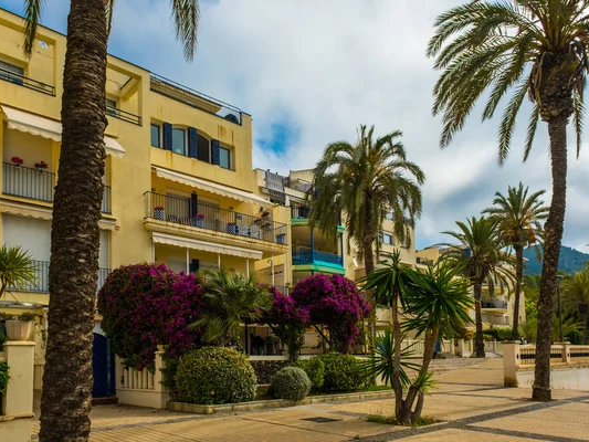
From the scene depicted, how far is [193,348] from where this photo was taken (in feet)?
53.3

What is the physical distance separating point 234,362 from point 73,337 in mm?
8864

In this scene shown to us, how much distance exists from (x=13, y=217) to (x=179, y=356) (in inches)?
359

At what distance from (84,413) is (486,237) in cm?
3821

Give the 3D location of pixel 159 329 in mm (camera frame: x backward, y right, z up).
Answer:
(-16224, -3625, -2926)

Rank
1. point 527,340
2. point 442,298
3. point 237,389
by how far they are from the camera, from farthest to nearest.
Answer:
point 527,340, point 237,389, point 442,298

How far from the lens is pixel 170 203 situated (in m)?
27.7

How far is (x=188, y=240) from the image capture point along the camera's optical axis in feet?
86.5

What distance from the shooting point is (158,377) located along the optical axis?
15959 millimetres

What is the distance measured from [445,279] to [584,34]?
10.5m

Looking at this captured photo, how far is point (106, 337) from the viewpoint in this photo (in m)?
17.7

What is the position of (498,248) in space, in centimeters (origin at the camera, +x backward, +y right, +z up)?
(-4201, 1421, -188)

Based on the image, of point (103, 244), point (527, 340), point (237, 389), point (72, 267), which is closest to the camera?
point (72, 267)

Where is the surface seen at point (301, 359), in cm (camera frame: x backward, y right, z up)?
(-1905, 21, -437)

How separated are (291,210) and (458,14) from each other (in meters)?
22.7

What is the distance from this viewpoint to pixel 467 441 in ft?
35.7

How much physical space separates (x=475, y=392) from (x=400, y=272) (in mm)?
10658

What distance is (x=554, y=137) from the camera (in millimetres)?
19133

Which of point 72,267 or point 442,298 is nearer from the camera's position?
point 72,267

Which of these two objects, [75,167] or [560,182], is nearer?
[75,167]

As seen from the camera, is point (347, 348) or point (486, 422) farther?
point (347, 348)

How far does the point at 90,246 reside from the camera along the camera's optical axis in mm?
7489

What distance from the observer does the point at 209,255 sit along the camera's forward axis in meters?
29.2
